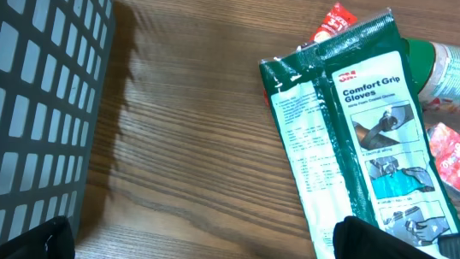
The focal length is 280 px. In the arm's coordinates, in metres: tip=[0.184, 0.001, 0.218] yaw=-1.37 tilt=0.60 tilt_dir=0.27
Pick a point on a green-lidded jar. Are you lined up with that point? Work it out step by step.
Green-lidded jar: pixel (445, 65)
Spot straight below the gripper: (216, 189)
Error right in the picture ≈ 0.221 m
Error up in the picture ≈ 0.122 m
Picture right, in the arm's axes = (cos(yaw), sin(yaw)) = (cos(-1.37), sin(-1.37)) = (0.199, -0.980)
Picture up, in the arm's axes = (-sin(yaw), cos(yaw)) = (0.980, 0.199)
Move = error right * picture right + error up * picture up = 0.221 * (0.199, -0.980) + 0.122 * (0.980, 0.199) = (0.164, -0.192) m
New position = tip + move = (0.184, 0.001) + (0.164, -0.192) = (0.348, -0.191) m
Distance to move = sqrt(0.164^2 + (-0.192)^2) = 0.253 m
Lined up (within 0.02 m)? 0.253 >= 0.02, so no
